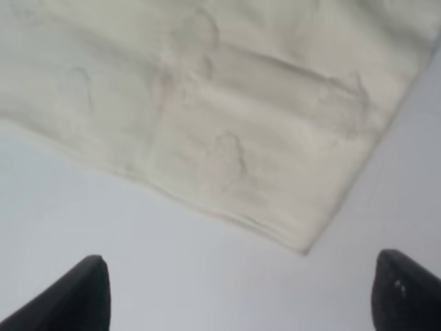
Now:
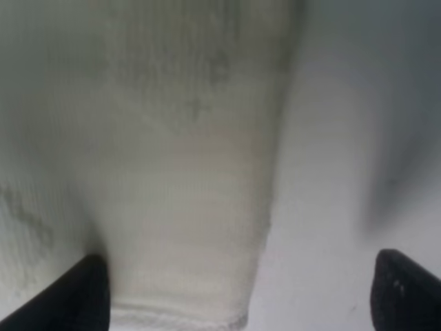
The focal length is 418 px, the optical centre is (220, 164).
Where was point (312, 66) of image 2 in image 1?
[383, 155]
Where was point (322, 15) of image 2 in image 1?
[395, 137]
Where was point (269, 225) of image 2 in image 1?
[331, 217]
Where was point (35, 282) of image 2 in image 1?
[210, 198]
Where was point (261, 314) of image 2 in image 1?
[302, 263]
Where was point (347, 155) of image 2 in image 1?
[380, 199]
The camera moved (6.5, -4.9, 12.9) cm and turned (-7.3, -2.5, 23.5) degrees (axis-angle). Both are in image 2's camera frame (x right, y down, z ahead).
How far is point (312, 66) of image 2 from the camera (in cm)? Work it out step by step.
In image 1: (383, 155)
Lens distortion: small
Without the rotation = (383, 155) rotated by (7.3, 2.5, -23.5) degrees = (379, 31)
Disparity in x = 379 − 312 = 67 px
Pixels from centre = 379 − 220 = 159 px
Depth = (focal length × move right − pixels from centre × move ahead) ÷ disparity = (418 × 6.5 − 159 × 12.9) ÷ 67 = (2717 − 2051.1) ÷ 67 = 665.9 ÷ 67 = 9.9 cm
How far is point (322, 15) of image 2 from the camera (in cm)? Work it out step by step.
In image 1: (395, 137)
Lens distortion: small
Without the rotation = (395, 137) rotated by (7.3, 2.5, -23.5) degrees = (384, 8)
Disparity in x = 384 − 322 = 62 px
Pixels from centre = 384 − 220 = 164 px
Depth = (focal length × move right − pixels from centre × move ahead) ÷ disparity = (418 × 6.5 − 164 × 12.9) ÷ 62 = (2717 − 2115.6) ÷ 62 = 601.4 ÷ 62 = 9.7 cm
